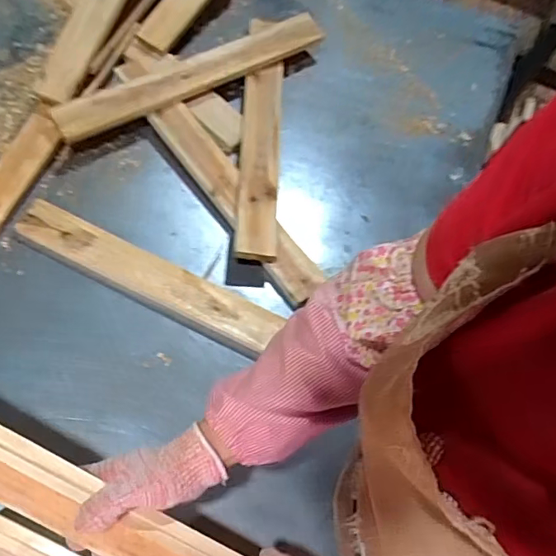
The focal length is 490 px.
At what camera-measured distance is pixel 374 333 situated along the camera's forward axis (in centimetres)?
39.4

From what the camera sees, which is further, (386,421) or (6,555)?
(6,555)

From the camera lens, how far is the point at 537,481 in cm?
22.2

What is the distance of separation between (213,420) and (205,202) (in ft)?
1.408

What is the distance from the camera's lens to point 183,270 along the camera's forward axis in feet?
2.287

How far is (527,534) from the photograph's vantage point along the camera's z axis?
215mm

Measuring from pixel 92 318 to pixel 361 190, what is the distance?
0.459 meters

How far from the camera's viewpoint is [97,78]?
811mm

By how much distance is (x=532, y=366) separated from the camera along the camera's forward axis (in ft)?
0.781

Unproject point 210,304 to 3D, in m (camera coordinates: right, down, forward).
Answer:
(-0.097, 0.041, 0.677)

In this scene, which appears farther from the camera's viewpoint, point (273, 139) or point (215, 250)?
point (273, 139)

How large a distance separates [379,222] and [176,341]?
36.5 cm

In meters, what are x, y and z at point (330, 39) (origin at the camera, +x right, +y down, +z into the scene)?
(0.069, -0.376, 0.952)

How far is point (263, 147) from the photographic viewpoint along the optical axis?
80.3 cm

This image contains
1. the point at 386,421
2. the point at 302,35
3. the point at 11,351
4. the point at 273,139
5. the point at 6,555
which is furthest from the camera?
the point at 302,35

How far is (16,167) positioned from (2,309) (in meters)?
0.216

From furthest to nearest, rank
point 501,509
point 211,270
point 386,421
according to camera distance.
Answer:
1. point 211,270
2. point 386,421
3. point 501,509

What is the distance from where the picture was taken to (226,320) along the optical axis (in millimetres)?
671

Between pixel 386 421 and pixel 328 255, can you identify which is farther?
pixel 328 255

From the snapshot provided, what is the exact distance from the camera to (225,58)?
0.860 m

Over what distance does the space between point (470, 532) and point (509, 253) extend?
13.6cm

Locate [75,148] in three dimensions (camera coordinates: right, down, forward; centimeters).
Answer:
(-31.8, -19.3, 77.3)

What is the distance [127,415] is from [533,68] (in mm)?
853
